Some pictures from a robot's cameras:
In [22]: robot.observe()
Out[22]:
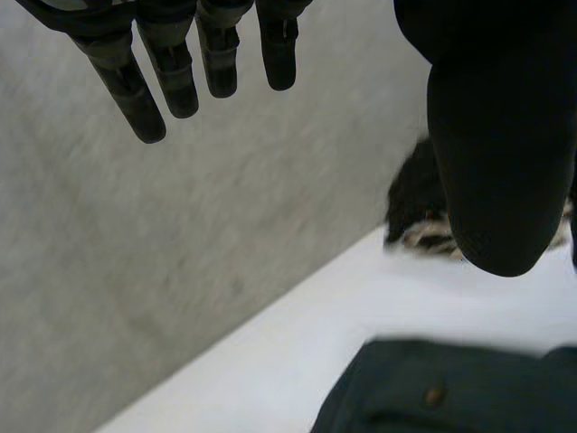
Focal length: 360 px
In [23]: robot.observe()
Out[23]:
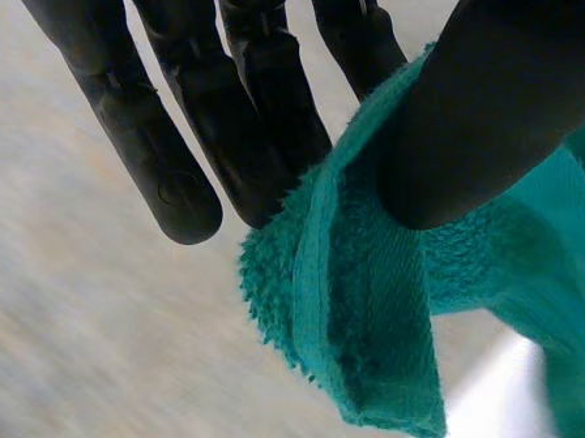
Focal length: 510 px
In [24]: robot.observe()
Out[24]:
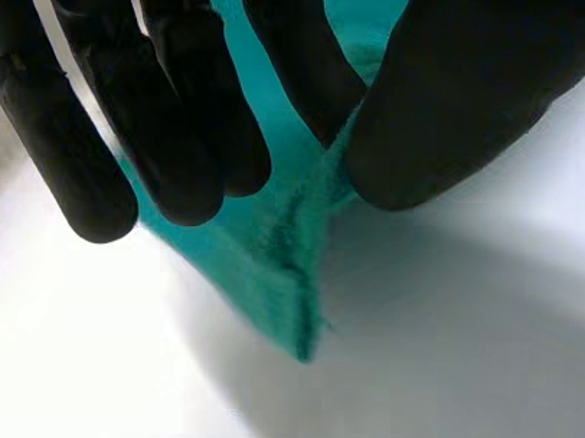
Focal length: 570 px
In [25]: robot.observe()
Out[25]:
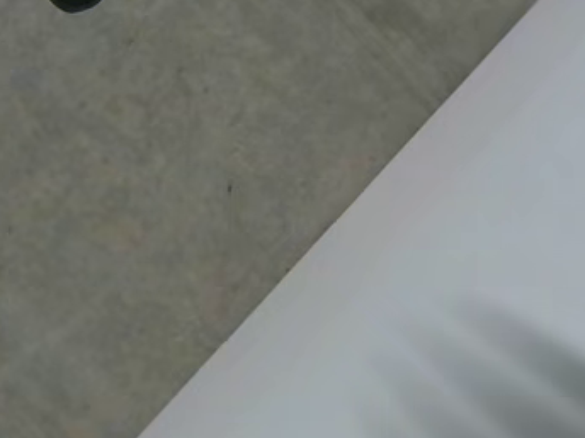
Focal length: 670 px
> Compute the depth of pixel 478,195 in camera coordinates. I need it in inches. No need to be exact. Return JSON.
{"answer_in": 18}
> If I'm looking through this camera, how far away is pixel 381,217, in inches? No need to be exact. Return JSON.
{"answer_in": 23}
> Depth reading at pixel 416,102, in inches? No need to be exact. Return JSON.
{"answer_in": 27}
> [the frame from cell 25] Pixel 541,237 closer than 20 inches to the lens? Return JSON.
{"answer": true}
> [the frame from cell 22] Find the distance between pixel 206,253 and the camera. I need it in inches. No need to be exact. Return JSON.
{"answer_in": 27}
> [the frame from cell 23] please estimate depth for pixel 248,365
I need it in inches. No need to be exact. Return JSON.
{"answer_in": 21}
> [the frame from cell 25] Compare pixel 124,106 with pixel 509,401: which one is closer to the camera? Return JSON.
{"answer": "pixel 509,401"}
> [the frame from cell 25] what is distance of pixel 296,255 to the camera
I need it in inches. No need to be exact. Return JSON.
{"answer_in": 27}
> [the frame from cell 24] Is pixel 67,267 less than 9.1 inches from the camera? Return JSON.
{"answer": false}
